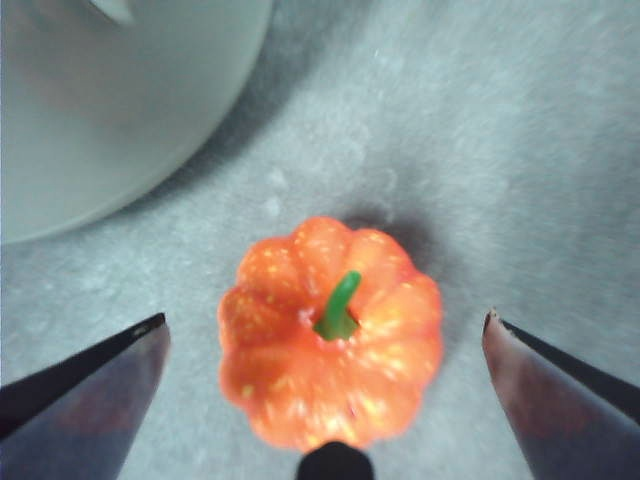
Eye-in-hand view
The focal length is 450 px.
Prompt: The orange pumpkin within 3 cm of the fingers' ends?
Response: Yes

